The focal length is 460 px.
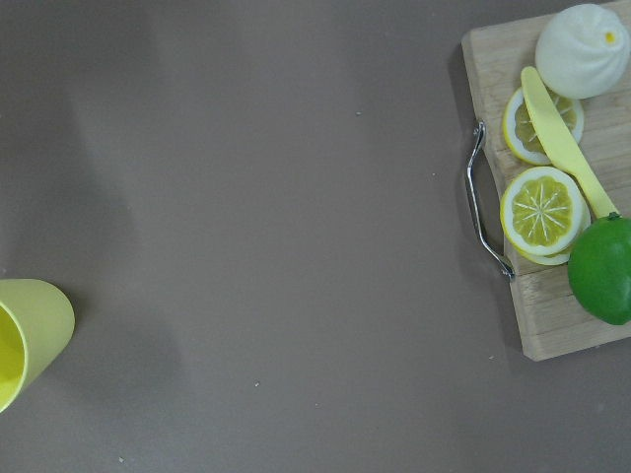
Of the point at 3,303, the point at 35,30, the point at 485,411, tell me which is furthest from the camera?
the point at 485,411

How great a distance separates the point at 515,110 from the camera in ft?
1.02

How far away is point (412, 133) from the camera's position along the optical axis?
32.7cm

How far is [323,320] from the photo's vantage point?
329 millimetres

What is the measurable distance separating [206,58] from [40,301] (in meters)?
0.19

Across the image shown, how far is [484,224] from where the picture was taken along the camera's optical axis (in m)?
0.34

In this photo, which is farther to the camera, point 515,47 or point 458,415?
point 458,415

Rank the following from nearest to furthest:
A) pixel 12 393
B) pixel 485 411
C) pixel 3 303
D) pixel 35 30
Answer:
pixel 3 303
pixel 12 393
pixel 35 30
pixel 485 411

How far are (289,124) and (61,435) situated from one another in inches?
10.57

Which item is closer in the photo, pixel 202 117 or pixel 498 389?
pixel 202 117

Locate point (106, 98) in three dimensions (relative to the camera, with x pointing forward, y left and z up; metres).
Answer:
(0.309, 0.141, 0.095)

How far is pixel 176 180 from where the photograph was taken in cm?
31.6

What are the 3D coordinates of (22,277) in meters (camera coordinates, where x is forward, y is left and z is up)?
(0.311, 0.199, -0.026)

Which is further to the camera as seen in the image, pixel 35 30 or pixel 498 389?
pixel 498 389

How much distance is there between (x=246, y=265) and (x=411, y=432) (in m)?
0.17

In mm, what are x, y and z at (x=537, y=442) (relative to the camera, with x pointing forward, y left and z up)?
(349, -169, -156)

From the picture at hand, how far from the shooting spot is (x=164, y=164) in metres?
0.31

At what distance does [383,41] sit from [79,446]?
355mm

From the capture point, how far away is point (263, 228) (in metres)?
0.32

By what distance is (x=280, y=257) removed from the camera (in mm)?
325

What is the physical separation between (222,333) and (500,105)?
250 millimetres

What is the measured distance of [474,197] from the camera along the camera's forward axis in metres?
0.33

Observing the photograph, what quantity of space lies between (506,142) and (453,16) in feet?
0.32
